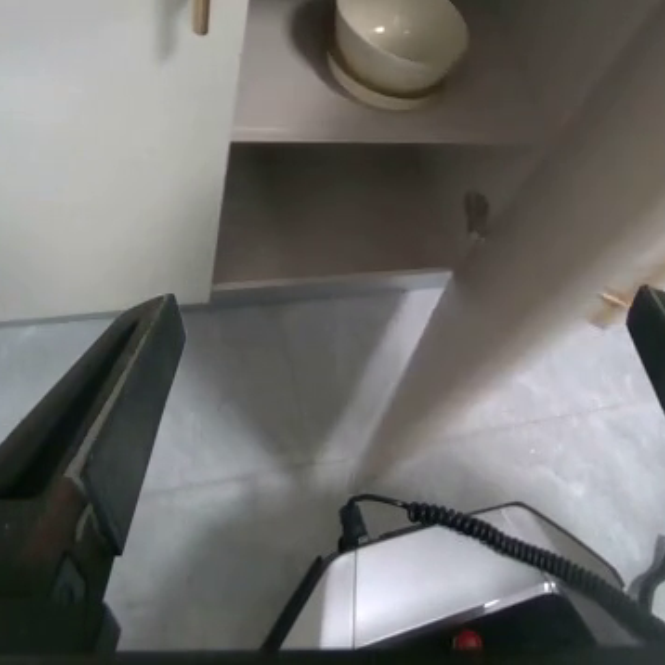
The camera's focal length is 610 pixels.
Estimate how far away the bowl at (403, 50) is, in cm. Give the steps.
Real span ~ 14.0 cm
Edge pixels: (335, 50), (467, 50)
Span in the image = 467 - 335 = 132 px
Depth = focal length * real span / span in the image = 610 * 14.0 / 132 = 64.7 cm
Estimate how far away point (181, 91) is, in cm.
51.0
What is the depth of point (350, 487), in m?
0.903
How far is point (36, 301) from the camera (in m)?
0.737
